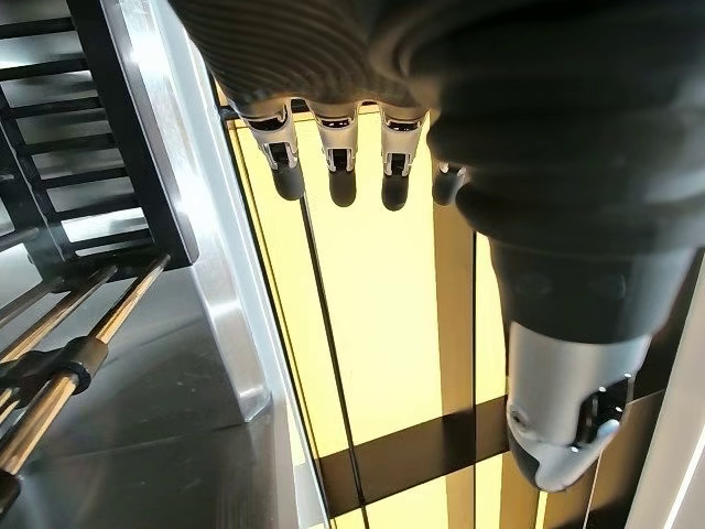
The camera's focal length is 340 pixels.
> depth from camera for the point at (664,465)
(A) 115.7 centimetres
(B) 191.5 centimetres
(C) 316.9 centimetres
(A)
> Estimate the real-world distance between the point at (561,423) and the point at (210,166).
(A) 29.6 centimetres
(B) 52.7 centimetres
(A)
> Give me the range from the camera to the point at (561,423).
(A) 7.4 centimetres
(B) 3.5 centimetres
(A)
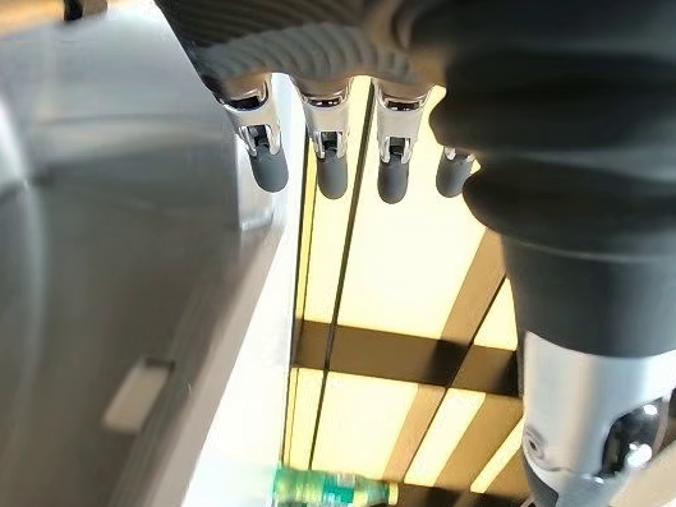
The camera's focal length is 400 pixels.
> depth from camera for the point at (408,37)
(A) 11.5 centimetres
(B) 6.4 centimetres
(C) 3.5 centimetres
(B)
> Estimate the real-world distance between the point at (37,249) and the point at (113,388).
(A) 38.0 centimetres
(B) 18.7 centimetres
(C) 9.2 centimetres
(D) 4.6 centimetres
(B)
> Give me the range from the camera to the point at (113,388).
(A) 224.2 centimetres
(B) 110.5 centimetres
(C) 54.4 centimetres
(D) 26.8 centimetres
(D)
